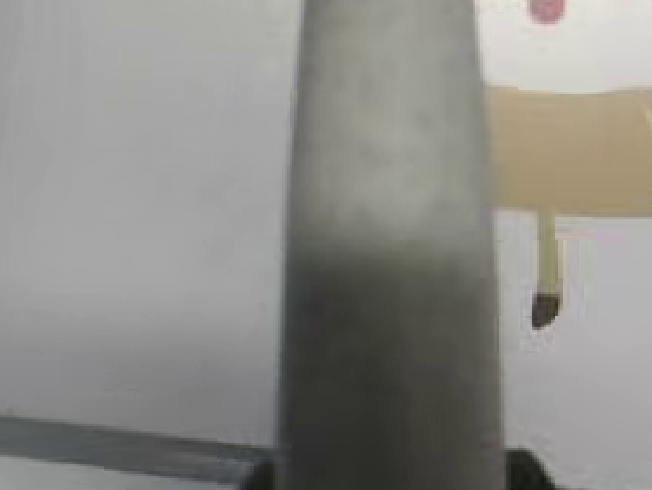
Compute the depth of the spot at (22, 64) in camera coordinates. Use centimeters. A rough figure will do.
24
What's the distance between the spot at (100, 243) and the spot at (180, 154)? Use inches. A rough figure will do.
1
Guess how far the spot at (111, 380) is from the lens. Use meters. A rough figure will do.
0.24
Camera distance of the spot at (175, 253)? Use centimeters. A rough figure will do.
24
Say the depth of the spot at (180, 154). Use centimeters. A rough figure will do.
24
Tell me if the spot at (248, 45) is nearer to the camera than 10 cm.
No.
